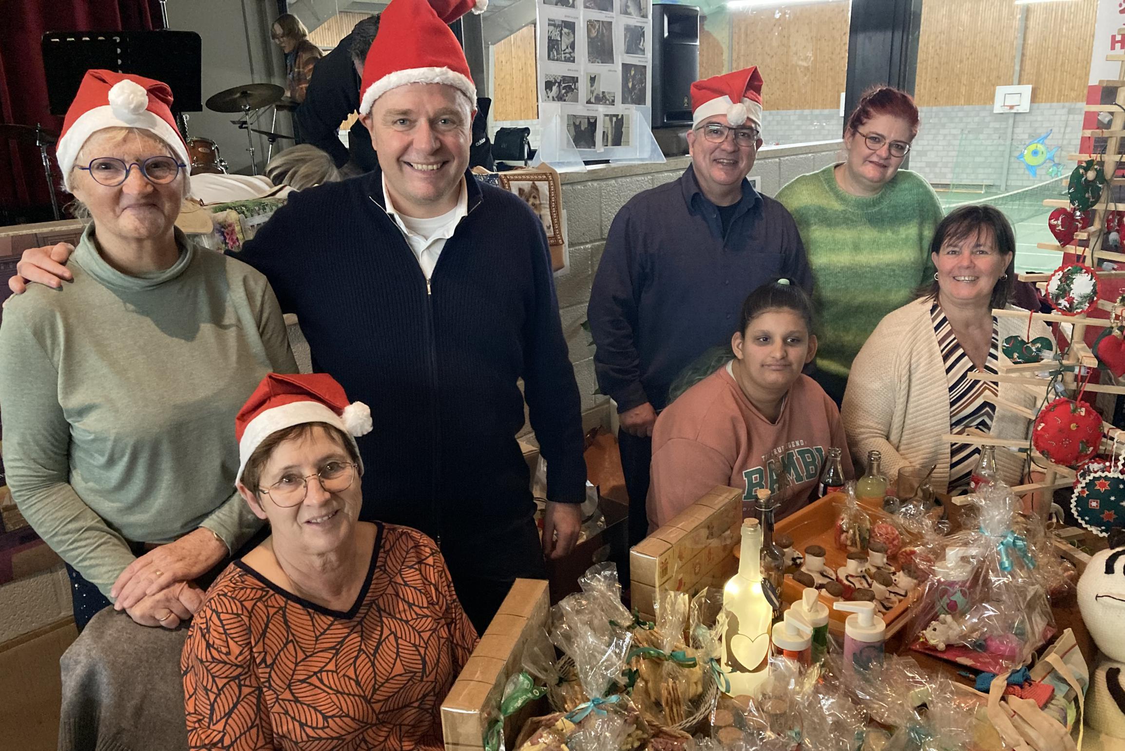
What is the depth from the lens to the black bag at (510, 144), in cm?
343.9
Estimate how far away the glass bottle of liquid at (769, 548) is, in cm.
154.1
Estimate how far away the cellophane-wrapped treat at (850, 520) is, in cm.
180.9
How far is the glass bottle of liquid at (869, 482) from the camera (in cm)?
193.7
